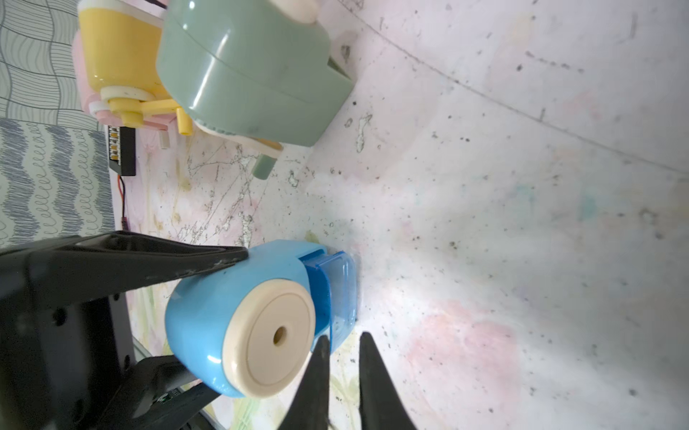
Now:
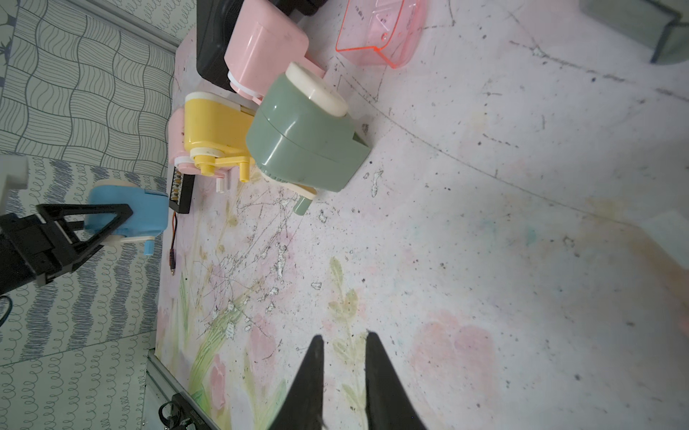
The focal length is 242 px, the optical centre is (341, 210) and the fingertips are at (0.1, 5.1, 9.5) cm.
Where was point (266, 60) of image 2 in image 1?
out of view
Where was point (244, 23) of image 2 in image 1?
out of view
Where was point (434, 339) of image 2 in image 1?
[438, 333]
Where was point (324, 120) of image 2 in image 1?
[280, 26]
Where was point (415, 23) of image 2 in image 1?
out of view
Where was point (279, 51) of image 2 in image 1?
out of view
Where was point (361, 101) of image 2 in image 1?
[339, 9]
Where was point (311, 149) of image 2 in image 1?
[262, 81]
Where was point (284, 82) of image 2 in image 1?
out of view
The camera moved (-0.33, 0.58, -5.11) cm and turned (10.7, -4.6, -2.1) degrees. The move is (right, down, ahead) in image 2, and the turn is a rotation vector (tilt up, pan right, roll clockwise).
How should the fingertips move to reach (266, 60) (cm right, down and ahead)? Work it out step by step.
In image 1: out of view, so can't triangulate
Depth by eye ≈ 21.4 cm
Right of the camera ≈ -6.6 cm
Down from the camera ≈ -12.4 cm
Offset = (right, down, depth) − fingertips = (-6.6, -12.4, 21.4) − (0.1, 5.1, 9.5) = (-6.7, -17.5, 11.9) cm
Would closing now pinch that exact spot? no
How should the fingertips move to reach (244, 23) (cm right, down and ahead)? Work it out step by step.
In image 1: out of view, so can't triangulate
Depth by eye ≈ 21.2 cm
Right of the camera ≈ -8.5 cm
Down from the camera ≈ -15.3 cm
Offset = (right, down, depth) − fingertips = (-8.5, -15.3, 21.2) − (0.1, 5.1, 9.5) = (-8.6, -20.4, 11.7) cm
Would closing now pinch that exact spot? no
